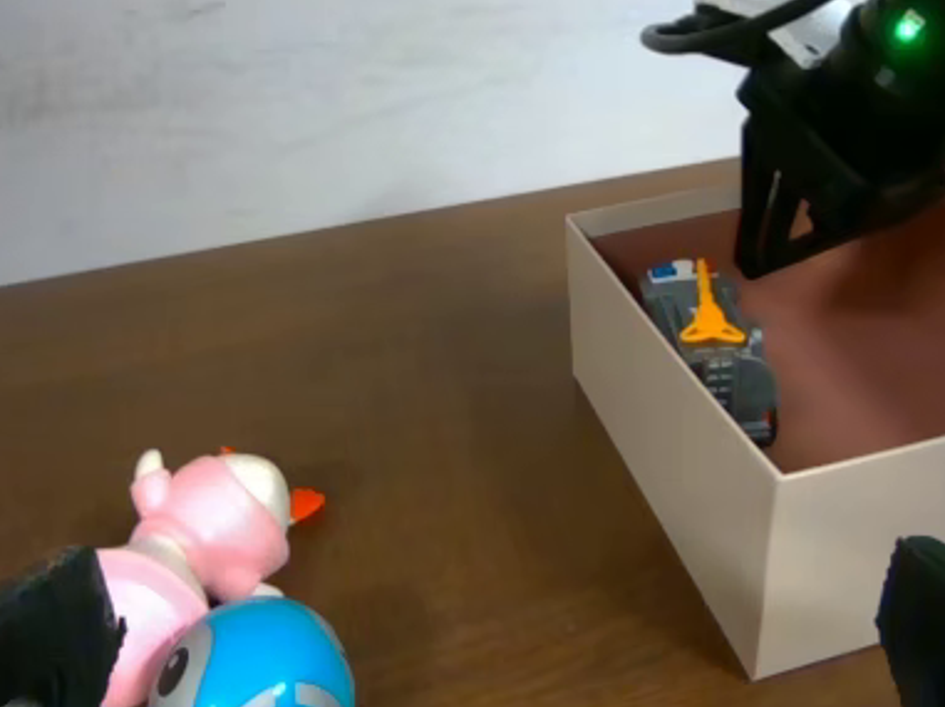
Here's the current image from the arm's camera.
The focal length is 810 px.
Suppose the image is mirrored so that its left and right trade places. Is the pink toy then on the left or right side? right
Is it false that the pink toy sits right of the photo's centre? yes
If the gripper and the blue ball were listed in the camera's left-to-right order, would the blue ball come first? yes
